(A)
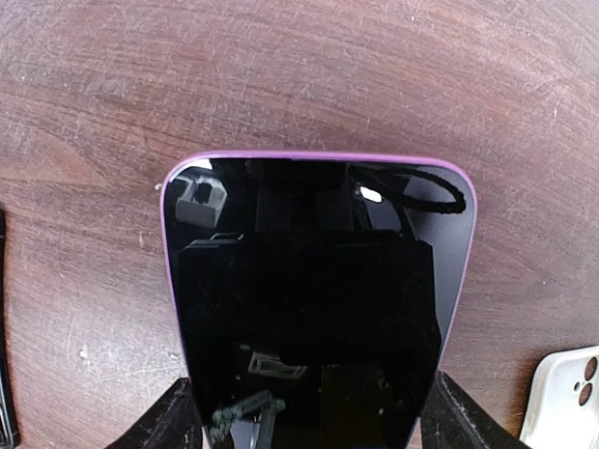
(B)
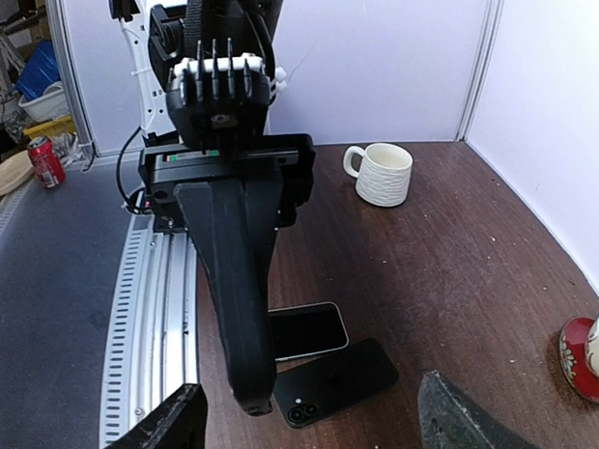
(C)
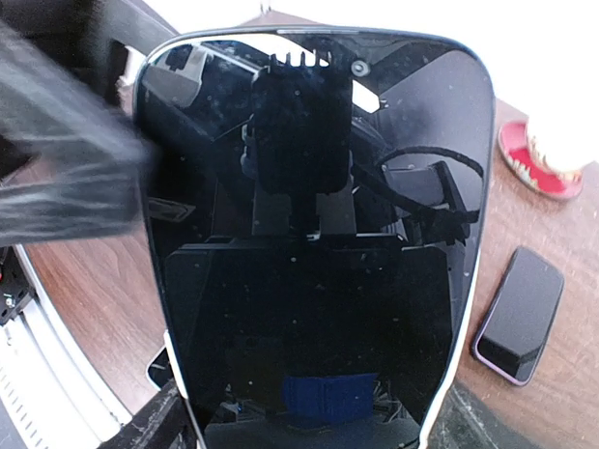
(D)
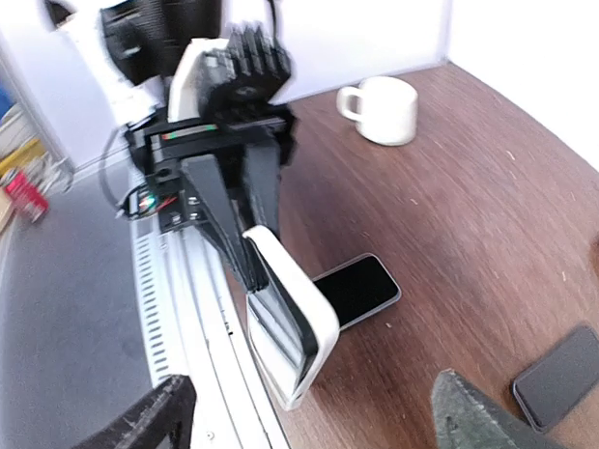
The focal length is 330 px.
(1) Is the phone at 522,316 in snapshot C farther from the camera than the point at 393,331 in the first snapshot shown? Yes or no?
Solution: yes
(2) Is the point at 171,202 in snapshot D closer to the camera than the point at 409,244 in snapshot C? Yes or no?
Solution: no
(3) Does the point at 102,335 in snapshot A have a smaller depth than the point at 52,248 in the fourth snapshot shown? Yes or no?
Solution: yes
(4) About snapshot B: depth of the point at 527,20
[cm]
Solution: 53.4
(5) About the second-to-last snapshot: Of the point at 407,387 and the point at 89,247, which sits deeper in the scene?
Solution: point at 89,247
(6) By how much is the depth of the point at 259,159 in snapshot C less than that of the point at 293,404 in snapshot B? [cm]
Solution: 27.6
